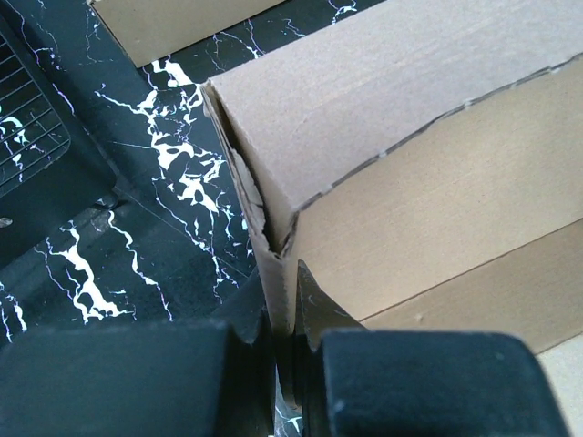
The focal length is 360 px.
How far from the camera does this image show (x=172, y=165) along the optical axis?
26.6 cm

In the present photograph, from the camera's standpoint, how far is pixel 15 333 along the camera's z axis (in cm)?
24.2

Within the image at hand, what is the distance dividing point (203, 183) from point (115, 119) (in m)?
0.093

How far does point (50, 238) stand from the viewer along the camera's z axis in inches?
10.15

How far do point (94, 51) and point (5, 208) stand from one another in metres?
0.170

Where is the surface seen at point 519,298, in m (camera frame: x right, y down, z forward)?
(0.134, 0.045, 0.208)

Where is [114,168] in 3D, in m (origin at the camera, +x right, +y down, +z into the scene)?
(-0.136, -0.040, 0.268)

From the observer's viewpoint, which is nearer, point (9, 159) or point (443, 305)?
point (443, 305)

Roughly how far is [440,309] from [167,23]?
10.88 inches

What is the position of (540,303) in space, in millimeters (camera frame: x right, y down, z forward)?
(148, 49, 209)

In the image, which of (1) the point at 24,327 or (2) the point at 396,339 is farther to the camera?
(1) the point at 24,327

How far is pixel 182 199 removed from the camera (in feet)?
0.848

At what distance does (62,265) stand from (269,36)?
23.6 cm

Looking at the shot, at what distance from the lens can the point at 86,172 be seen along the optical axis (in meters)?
0.214

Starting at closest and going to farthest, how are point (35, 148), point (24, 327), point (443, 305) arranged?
point (443, 305) → point (24, 327) → point (35, 148)

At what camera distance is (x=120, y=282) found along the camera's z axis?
0.247 meters

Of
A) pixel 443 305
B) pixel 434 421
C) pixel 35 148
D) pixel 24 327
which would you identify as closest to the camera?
pixel 434 421

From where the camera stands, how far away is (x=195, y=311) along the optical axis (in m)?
0.238

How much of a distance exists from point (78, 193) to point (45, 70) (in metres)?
0.150

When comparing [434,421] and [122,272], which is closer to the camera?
[434,421]

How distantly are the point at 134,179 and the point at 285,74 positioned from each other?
0.208m

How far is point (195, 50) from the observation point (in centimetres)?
28.9

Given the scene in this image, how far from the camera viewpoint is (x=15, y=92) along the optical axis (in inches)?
11.40
